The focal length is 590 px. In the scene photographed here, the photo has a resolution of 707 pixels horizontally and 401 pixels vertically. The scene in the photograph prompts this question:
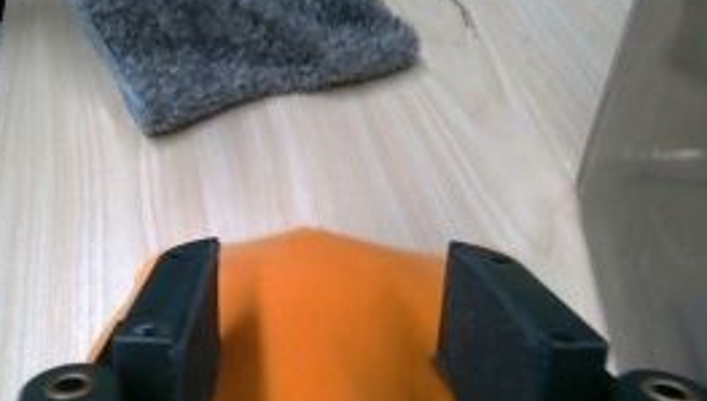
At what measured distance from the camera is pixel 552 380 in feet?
0.238

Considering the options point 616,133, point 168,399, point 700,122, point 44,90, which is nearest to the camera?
point 168,399

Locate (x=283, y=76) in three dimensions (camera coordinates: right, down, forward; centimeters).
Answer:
(-3.5, -6.1, 29.2)

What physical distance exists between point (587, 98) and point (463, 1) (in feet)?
0.314

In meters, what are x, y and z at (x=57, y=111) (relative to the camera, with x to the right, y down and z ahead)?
(-0.153, -0.046, 0.289)

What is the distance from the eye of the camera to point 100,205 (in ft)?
0.822

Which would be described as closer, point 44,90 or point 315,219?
point 315,219

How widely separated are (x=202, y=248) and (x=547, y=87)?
248mm

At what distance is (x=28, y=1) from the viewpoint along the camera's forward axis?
35.2 cm

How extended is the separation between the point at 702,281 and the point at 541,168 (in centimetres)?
11.4

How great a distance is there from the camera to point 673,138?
0.583 feet

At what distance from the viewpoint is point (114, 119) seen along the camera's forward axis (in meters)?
0.285

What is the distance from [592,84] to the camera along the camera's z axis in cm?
30.6

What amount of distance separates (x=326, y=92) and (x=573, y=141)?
11.7 cm

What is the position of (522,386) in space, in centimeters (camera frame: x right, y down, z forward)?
(2.1, 2.4, 7.6)

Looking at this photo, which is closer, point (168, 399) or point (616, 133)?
point (168, 399)

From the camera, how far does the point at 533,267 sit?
0.778 feet

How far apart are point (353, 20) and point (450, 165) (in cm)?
9.2

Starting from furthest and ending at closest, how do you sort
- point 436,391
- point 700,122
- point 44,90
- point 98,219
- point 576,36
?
point 576,36, point 44,90, point 98,219, point 700,122, point 436,391

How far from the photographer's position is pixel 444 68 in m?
0.312

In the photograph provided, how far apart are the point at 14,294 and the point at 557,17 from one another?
306 millimetres

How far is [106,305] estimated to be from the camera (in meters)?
0.219

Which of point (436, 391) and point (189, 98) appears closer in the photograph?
point (436, 391)
